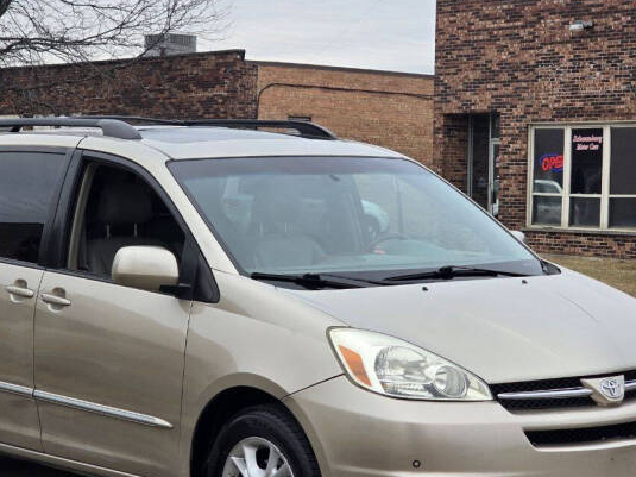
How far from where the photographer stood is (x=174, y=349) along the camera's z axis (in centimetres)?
556

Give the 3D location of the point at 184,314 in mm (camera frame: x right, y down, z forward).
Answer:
(-530, 303, 5579)

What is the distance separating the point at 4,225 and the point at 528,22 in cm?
2338

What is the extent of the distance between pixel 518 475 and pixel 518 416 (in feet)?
0.65

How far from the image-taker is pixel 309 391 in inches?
197

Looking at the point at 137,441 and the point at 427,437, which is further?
the point at 137,441

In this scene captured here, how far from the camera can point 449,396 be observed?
192 inches

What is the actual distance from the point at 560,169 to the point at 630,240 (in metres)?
2.25

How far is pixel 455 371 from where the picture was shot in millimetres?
4927

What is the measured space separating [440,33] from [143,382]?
25568 mm

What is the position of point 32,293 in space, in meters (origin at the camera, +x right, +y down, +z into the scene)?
(-1.29, 0.25, 6.30)

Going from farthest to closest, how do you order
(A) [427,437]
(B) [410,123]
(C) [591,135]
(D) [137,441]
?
(B) [410,123]
(C) [591,135]
(D) [137,441]
(A) [427,437]

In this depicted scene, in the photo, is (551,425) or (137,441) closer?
(551,425)

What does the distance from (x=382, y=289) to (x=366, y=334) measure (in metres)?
0.42

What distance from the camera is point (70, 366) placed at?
6.04 meters

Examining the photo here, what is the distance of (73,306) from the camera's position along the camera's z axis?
6.08 meters

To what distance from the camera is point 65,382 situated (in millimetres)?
6072

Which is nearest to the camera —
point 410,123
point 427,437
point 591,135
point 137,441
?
point 427,437

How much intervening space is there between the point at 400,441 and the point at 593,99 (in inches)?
951

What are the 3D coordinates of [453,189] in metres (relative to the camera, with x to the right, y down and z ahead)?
(0.67, -0.24, 6.91)

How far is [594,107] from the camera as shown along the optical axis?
1108 inches

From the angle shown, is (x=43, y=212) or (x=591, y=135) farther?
(x=591, y=135)

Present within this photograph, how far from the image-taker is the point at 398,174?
672 cm
